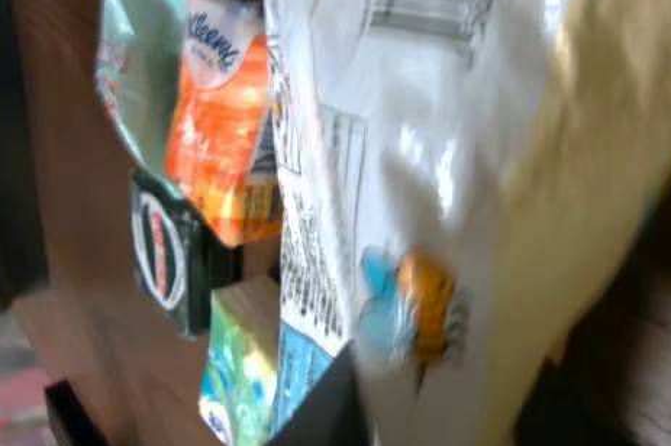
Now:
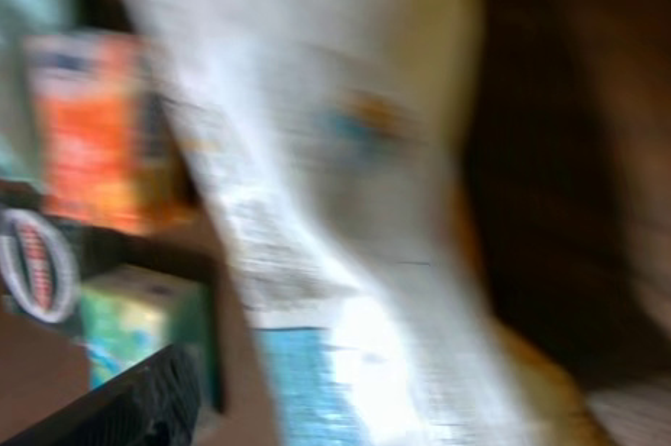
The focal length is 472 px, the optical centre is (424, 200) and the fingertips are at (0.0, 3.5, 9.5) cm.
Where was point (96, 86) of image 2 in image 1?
[226, 83]
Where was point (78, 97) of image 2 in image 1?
[210, 90]
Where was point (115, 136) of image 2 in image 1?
[230, 143]
